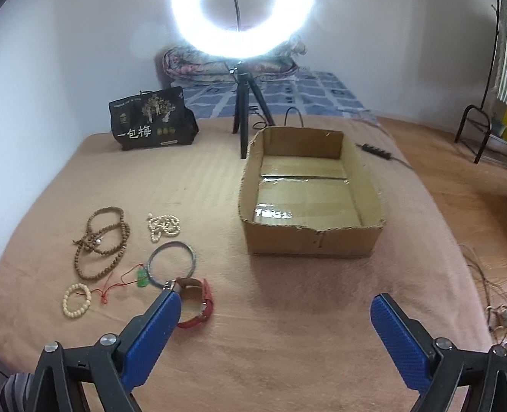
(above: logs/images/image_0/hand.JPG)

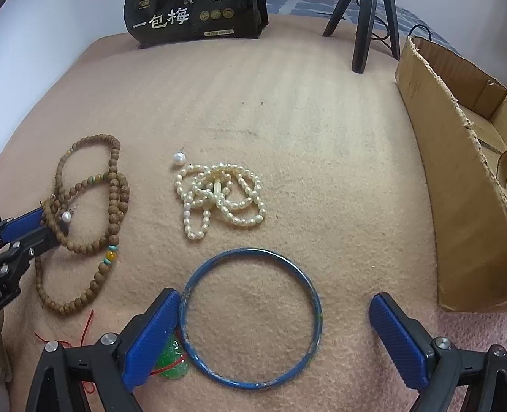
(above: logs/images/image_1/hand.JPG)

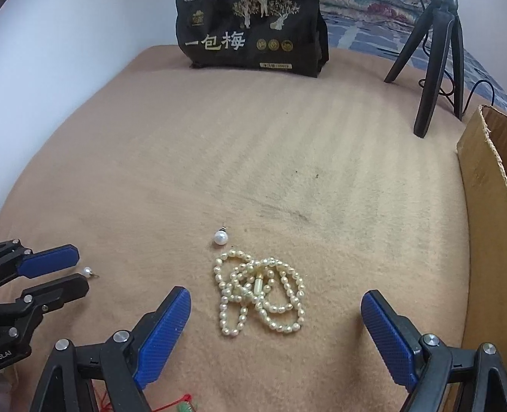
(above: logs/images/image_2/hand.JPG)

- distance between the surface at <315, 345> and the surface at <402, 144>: 18.8 cm
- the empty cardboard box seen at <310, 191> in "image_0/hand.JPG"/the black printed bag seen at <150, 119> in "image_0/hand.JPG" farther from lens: The black printed bag
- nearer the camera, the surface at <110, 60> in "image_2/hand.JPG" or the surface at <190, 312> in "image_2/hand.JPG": The surface at <190, 312> in "image_2/hand.JPG"
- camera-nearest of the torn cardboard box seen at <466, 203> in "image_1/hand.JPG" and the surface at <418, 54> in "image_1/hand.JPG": The torn cardboard box seen at <466, 203> in "image_1/hand.JPG"
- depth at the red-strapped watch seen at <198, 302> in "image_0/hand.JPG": 24.7 cm
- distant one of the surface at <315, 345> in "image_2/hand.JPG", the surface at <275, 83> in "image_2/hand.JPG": The surface at <275, 83> in "image_2/hand.JPG"
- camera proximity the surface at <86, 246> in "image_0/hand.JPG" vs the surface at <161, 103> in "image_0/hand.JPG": The surface at <86, 246> in "image_0/hand.JPG"
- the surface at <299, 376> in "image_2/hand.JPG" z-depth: 9.4 cm
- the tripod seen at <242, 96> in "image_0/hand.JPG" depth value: 44.5 cm
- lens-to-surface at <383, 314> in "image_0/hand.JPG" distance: 8.6 cm
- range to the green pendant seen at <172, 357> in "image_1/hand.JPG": 9.2 cm
